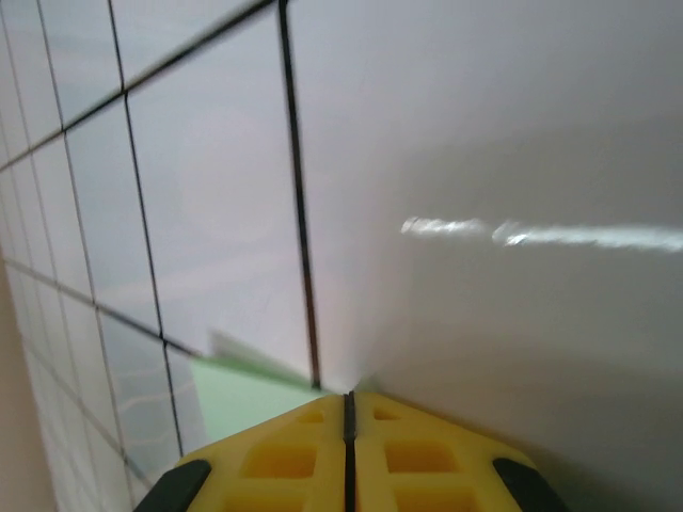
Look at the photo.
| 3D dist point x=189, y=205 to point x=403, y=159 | 8.8cm |
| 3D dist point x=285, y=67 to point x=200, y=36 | 4.0cm |
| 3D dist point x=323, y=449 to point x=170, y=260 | 11.4cm |
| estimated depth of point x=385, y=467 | 6.1cm |
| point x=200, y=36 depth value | 11.6cm |
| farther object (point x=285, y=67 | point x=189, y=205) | point x=189, y=205 |
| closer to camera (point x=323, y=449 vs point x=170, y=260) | point x=323, y=449 |
